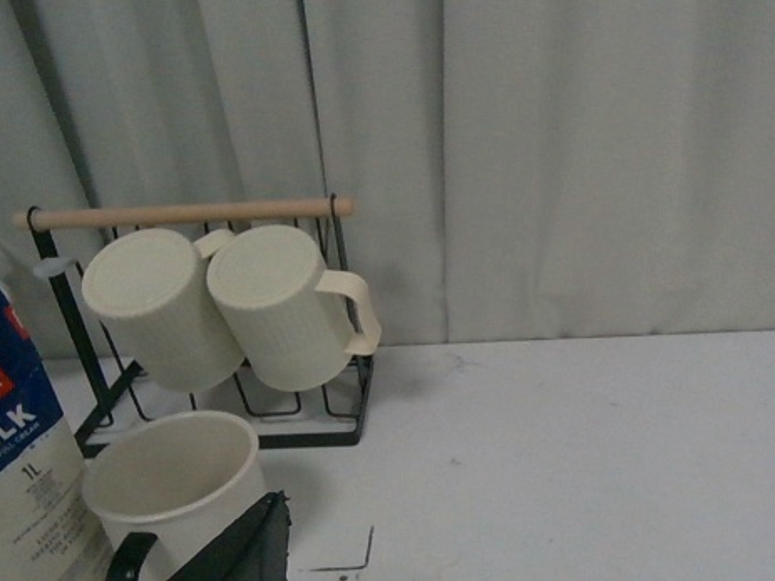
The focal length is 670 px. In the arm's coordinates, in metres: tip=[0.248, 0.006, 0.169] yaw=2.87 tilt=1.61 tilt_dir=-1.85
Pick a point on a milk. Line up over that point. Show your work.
Milk: pixel (2, 471)
Where the gripper would land: below the picture
Offset right in the picture ≈ -0.251 m
Offset up in the picture ≈ 0.186 m
Picture right, in the arm's axes = (cos(yaw), sin(yaw)) = (cos(2.87), sin(2.87)) = (-0.963, 0.268)
Picture up, in the arm's axes = (-sin(yaw), cos(yaw)) = (-0.268, -0.963)
Move = offset right × picture right + offset up × picture up = -0.251 × (-0.963, 0.268) + 0.186 × (-0.268, -0.963) = (0.192, -0.246) m
Goal = tip + move = (0.248, 0.006) + (0.192, -0.246) = (0.440, -0.240) m
Length of the move = √(0.192² + (-0.246)²) = 0.312 m
Already lined up (within 0.02 m)? 0.312 ≥ 0.02, so no
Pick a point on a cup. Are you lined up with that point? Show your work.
Cup: pixel (178, 471)
Where the gripper would land: below the picture
Offset right in the picture ≈ -0.207 m
Offset up in the picture ≈ 0.262 m
Picture right, in the arm's axes = (cos(yaw), sin(yaw)) = (cos(2.87), sin(2.87)) = (-0.963, 0.268)
Picture up, in the arm's axes = (-sin(yaw), cos(yaw)) = (-0.268, -0.963)
Move = offset right × picture right + offset up × picture up = -0.207 × (-0.963, 0.268) + 0.262 × (-0.268, -0.963) = (0.129, -0.308) m
Goal = tip + move = (0.248, 0.006) + (0.129, -0.308) = (0.377, -0.302) m
Length of the move = √(0.129² + (-0.308)²) = 0.334 m
Lined up (within 0.02 m)? 0.334 ≥ 0.02, so no
